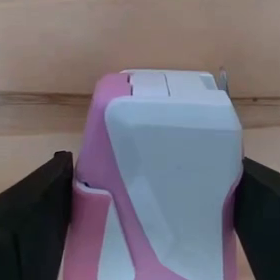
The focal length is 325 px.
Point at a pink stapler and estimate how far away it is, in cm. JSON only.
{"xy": [164, 170], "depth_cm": 8.1}
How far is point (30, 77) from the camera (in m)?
0.107
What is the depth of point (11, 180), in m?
0.123
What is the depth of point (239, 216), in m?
0.091
